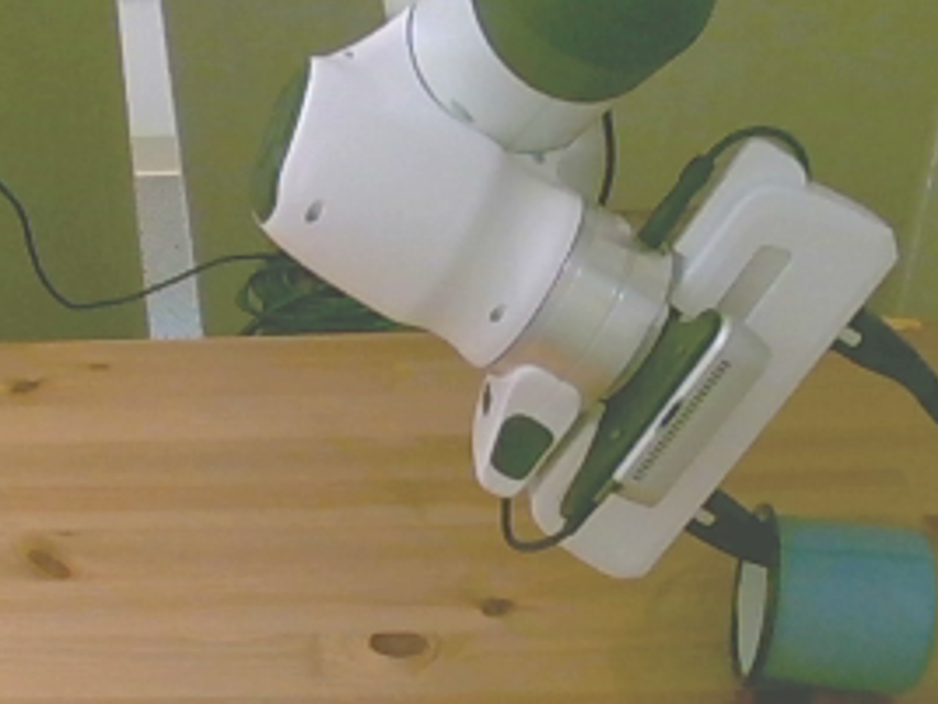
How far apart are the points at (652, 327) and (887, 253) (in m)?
0.100
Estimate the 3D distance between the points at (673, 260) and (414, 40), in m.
0.148
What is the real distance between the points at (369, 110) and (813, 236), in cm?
19.2
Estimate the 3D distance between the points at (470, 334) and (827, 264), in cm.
15.2
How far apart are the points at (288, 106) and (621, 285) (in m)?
0.156
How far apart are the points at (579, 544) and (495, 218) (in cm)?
16.7
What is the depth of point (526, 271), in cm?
56.3
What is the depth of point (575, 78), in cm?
53.1
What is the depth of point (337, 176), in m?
0.550
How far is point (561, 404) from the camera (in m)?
0.589
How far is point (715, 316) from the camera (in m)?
0.591
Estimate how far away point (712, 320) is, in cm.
59.2
